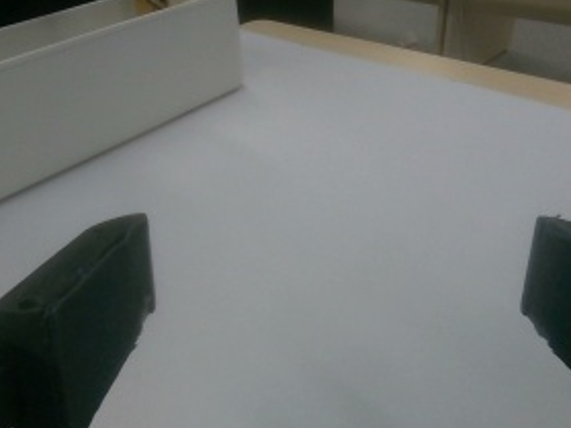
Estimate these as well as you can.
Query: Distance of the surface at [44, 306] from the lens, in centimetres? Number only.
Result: 6.1
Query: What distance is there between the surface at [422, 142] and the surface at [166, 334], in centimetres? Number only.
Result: 23.2
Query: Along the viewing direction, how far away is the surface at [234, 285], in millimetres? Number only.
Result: 251
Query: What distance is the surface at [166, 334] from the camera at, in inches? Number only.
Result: 9.1
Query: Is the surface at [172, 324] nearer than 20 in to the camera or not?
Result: Yes
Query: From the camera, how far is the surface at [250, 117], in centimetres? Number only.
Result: 39.9
